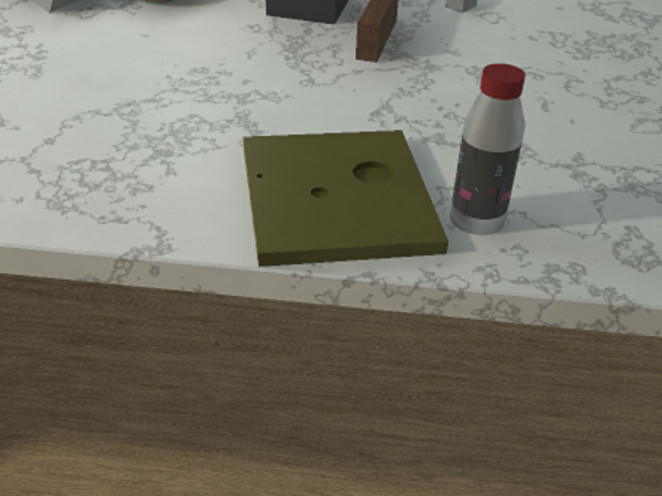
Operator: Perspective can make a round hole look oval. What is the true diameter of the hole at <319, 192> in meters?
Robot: 0.015 meters
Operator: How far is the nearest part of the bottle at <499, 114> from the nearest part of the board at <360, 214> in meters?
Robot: 0.014 meters
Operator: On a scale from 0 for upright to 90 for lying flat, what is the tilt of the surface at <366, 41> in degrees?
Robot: 0 degrees
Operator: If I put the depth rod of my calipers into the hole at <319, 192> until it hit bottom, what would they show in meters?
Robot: 0.004 meters
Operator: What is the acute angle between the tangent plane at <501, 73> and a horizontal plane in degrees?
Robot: 1 degree
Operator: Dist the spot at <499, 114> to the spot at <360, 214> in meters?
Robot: 0.129 meters
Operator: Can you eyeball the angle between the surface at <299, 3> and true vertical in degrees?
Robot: 0 degrees
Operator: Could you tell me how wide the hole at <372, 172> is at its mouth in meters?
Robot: 0.034 meters
